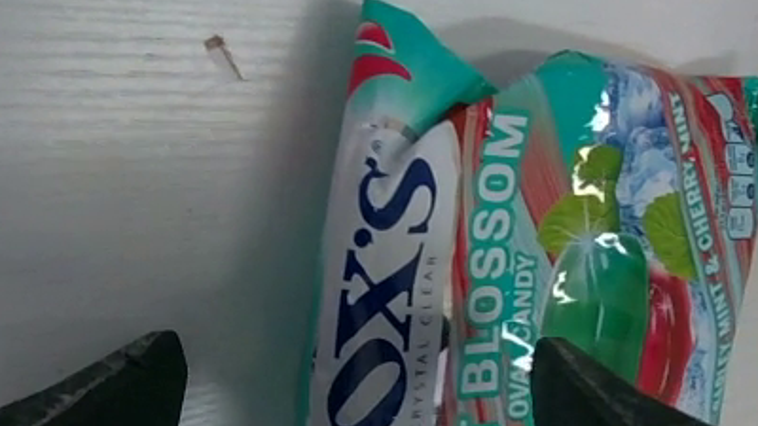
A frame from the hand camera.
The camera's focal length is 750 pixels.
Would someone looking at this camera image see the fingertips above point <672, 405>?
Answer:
Yes.
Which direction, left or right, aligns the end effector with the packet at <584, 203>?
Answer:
Right.
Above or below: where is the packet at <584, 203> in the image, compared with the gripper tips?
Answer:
Above.
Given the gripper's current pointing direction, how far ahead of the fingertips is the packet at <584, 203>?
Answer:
0.034 m.
